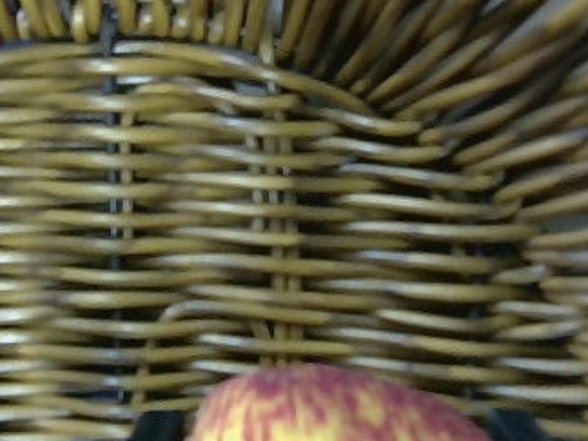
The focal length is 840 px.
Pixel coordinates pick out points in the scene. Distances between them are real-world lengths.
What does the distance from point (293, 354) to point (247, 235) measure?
2.5 cm

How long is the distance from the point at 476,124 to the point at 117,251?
6.9 cm

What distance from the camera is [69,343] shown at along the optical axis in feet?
0.521

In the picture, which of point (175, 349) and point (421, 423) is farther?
point (175, 349)

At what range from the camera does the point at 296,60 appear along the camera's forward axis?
0.498 ft

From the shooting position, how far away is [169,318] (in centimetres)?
15.9

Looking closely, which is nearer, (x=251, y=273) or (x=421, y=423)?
(x=421, y=423)

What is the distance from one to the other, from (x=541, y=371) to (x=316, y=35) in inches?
2.91

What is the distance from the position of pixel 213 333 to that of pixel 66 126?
0.047 metres

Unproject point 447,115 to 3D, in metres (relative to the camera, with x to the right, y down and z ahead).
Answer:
(0.028, -0.019, 0.152)

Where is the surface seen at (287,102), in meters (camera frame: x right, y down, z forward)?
(-0.001, -0.021, 0.150)

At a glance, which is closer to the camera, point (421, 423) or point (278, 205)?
point (421, 423)

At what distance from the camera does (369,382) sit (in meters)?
0.121

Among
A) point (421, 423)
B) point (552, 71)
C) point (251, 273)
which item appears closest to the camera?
point (421, 423)

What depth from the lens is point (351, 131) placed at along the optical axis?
155 millimetres

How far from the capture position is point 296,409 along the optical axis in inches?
4.50

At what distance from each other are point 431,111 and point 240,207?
0.039 meters

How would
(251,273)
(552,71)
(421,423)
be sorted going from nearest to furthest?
1. (421,423)
2. (552,71)
3. (251,273)

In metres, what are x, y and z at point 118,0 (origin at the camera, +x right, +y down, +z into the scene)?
(-0.030, -0.038, 0.142)

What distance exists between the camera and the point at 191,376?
6.32 inches

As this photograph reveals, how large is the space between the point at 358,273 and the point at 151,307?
0.130ft

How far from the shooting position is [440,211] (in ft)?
0.507

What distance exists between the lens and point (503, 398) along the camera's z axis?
0.160 meters
